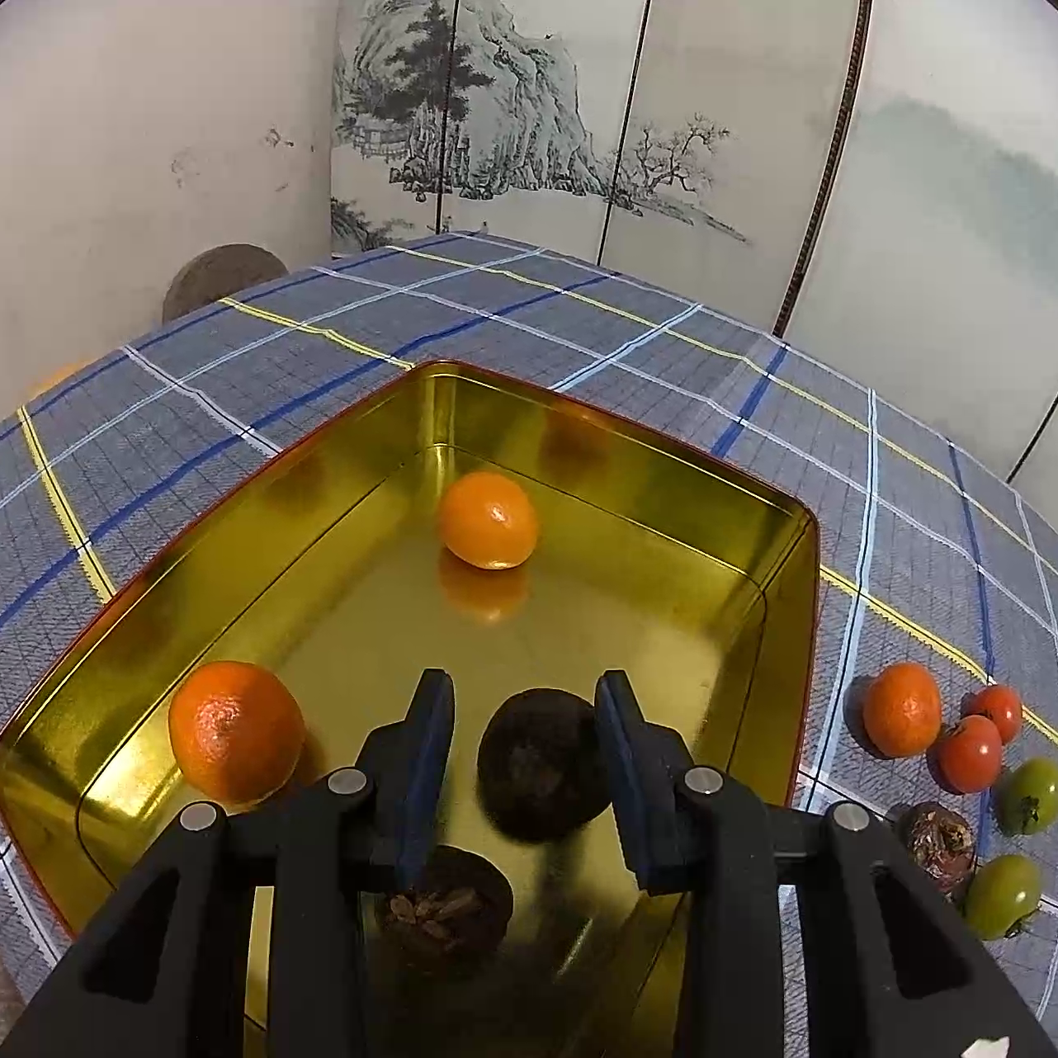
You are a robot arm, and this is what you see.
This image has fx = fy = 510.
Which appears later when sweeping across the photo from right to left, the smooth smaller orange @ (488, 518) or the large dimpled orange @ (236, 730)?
the large dimpled orange

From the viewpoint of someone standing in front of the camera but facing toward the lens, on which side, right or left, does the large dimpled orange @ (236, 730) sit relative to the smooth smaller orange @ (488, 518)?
right

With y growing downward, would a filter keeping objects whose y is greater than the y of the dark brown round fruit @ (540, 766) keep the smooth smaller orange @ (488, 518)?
no

